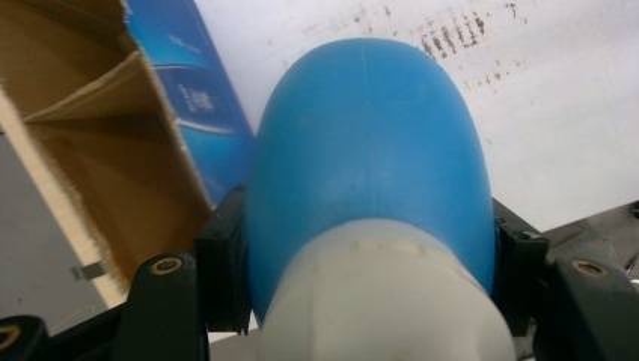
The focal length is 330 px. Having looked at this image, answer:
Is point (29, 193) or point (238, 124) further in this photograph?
point (29, 193)

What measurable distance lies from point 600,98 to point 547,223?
0.141 metres

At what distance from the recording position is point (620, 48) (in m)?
0.326

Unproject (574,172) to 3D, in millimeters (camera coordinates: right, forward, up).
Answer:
(280, 353, 8)

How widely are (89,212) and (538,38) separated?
17.18 inches

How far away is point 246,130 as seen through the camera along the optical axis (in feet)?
1.153

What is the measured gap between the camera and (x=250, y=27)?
34.7 centimetres

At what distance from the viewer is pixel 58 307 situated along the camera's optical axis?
116.9 cm

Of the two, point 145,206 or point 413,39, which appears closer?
point 145,206

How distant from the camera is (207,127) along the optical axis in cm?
25.7

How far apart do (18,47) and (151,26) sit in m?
0.100

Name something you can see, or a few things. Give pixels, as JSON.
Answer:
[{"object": "blue spray bottle", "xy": [368, 142]}]

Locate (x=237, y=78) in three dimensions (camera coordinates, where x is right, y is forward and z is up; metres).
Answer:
(-0.089, 0.359, 0.112)

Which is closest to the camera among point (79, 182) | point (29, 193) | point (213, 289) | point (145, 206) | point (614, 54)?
point (213, 289)

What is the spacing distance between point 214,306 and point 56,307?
149.5 centimetres

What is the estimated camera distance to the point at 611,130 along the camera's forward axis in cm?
34.2

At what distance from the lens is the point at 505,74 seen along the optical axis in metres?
0.338

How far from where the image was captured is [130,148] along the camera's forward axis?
30.4 cm
